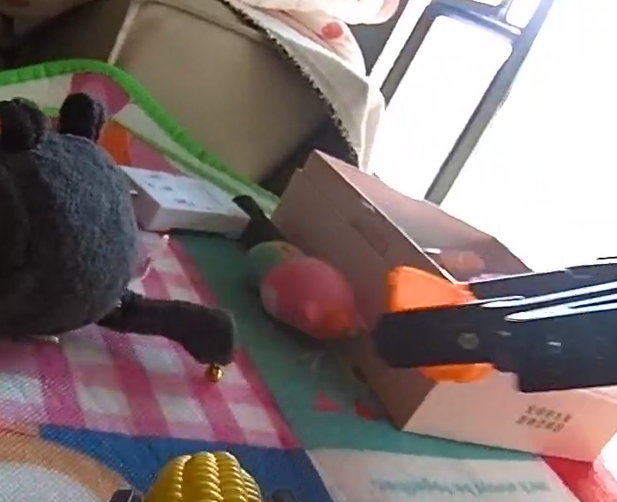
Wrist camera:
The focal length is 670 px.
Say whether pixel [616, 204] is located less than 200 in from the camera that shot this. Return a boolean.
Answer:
True
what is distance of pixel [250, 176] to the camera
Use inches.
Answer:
About 22 in from the camera.
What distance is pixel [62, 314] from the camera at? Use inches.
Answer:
8 in or so.
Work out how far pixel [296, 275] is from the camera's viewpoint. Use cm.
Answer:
Its depth is about 33 cm.
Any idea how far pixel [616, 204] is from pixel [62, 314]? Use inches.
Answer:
Around 102 in, point to point.
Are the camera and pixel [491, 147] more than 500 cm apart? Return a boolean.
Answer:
False
